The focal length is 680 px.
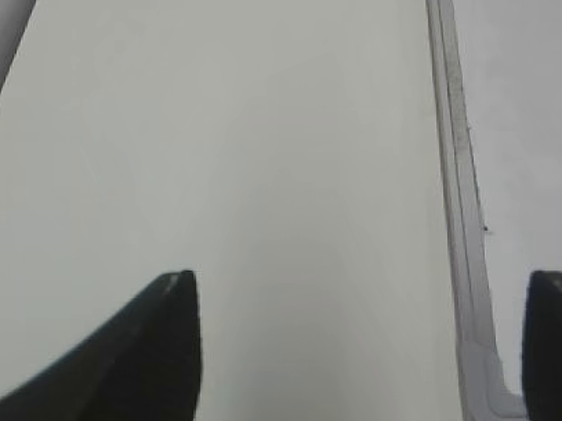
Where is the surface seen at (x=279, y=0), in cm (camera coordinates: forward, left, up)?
(54.7, 0.2, 17.2)

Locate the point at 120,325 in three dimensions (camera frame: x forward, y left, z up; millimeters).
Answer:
(102, 23, -16)

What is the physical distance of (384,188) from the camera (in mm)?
439

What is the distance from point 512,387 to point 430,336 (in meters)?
0.05

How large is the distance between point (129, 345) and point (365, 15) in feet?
1.54

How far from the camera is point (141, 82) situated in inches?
20.62

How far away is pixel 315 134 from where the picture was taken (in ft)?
1.55

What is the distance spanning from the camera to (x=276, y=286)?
0.42m

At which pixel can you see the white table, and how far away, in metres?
[240,109], 0.494 metres

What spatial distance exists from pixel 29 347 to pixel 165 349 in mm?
350

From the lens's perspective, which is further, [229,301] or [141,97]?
[141,97]

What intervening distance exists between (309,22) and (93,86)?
0.17 metres

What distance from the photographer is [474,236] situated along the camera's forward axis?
0.41 meters

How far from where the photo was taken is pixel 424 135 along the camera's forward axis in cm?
45.5

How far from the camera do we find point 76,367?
91mm

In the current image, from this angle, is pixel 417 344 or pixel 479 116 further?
pixel 479 116

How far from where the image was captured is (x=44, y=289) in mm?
444

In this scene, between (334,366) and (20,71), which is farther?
(20,71)
